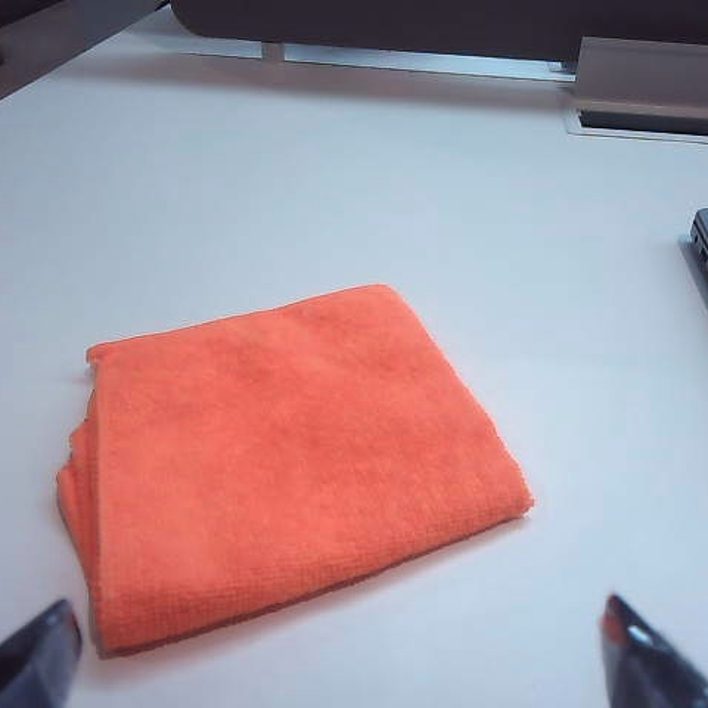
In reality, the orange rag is 16.5 centimetres wide.
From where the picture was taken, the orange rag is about 25.8 centimetres away.
